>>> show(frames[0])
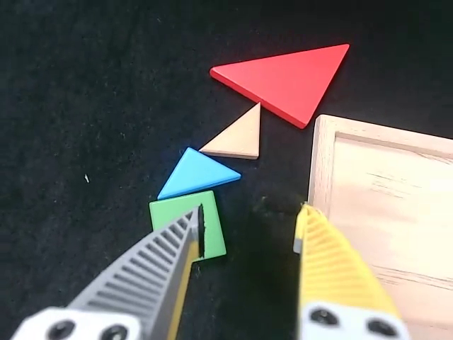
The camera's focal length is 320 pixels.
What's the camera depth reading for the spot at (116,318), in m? Relative to the camera, the spot at (116,318) sits at a depth of 0.072 m.
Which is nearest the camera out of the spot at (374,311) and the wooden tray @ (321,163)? Between the spot at (374,311) and the wooden tray @ (321,163), the lens is nearest to the spot at (374,311).
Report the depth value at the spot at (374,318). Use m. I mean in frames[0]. The estimated depth of the spot at (374,318) from the camera is 0.075 m.
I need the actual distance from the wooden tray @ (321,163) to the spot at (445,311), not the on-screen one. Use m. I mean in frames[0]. Measured point to point, the wooden tray @ (321,163) and the spot at (445,311) are 0.108 m apart.
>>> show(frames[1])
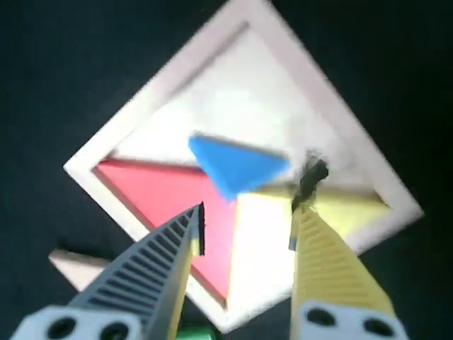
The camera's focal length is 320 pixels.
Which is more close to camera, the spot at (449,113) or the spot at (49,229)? For the spot at (449,113) versus the spot at (49,229), closer to the camera is the spot at (449,113).
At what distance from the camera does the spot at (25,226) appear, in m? The distance from the camera to the spot at (25,226) is 0.174 m.
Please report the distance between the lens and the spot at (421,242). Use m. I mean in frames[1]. The spot at (421,242) has a depth from the camera of 0.157 m.
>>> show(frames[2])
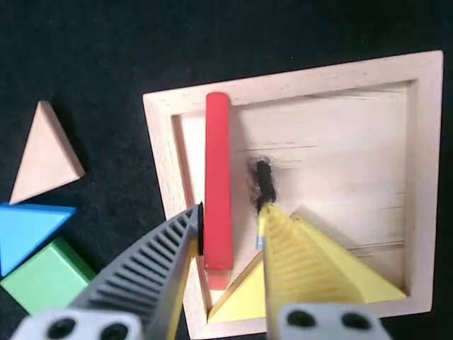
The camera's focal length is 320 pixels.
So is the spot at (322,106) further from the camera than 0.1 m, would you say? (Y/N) Y.
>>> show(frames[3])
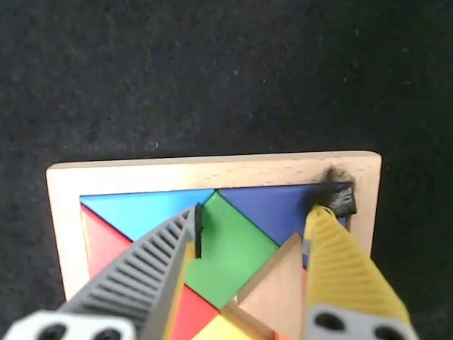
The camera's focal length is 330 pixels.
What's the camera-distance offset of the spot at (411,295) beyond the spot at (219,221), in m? The difference in camera distance, the spot at (411,295) minus the spot at (219,221), is 0.024 m.
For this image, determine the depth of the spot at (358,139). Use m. From the viewpoint of this photo, the spot at (358,139) is 0.121 m away.
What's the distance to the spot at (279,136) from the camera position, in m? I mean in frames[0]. Along the camera's viewing axis, the spot at (279,136) is 0.197 m out.
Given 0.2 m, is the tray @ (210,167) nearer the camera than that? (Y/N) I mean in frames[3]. Y.
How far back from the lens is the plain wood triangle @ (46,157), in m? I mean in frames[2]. From where the picture was taken, the plain wood triangle @ (46,157) is about 0.133 m away.
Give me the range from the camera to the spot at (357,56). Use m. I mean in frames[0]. The photo places the spot at (357,56) at a depth of 0.216 m.
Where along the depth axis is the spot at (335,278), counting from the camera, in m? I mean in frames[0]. Seen from the camera, the spot at (335,278) lies at a depth of 0.091 m.
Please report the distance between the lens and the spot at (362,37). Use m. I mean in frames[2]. From the lens, the spot at (362,37) is about 0.126 m away.
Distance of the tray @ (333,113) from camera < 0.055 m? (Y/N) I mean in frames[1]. N.
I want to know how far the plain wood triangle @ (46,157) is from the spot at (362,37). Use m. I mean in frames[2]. The Euclidean distance from the plain wood triangle @ (46,157) to the spot at (362,37) measures 0.135 m.
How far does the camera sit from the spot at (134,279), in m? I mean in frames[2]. The distance between the lens and the spot at (134,279) is 0.088 m.
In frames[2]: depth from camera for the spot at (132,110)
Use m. The spot at (132,110) appears at a camera distance of 0.135 m.
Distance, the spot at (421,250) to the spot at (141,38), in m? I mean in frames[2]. The spot at (421,250) and the spot at (141,38) sit about 0.152 m from each other.
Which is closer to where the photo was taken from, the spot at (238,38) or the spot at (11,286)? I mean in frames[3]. Of the spot at (238,38) and the spot at (11,286), the lower depth value goes to the spot at (238,38).
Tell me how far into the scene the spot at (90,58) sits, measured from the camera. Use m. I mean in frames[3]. The estimated depth of the spot at (90,58) from the camera is 0.107 m.
